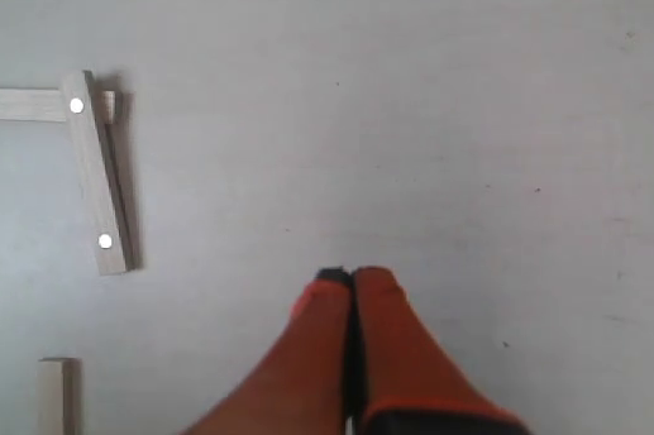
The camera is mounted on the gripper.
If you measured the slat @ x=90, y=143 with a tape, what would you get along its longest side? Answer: About 10.8 centimetres
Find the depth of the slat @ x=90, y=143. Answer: About 33.4 centimetres
